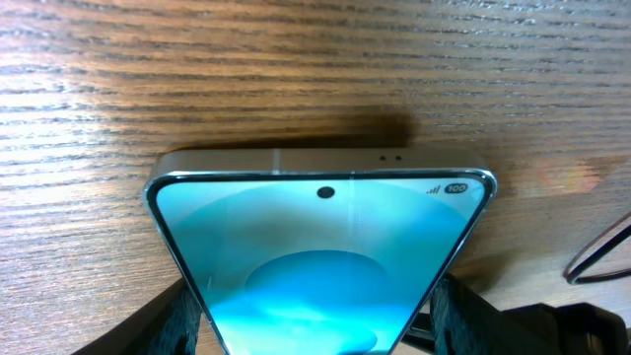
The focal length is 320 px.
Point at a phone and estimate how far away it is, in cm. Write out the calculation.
Location: (314, 235)
Edges: (171, 251), (455, 251)
Apparent span = 455 - 171 = 284 px
True span ≈ 6.8 cm
Depth = focal length × true span / apparent span = 320 × 6.8 / 284 = 7.7 cm
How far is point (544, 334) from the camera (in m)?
0.119
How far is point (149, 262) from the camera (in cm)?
8.8
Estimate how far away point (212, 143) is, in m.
0.064
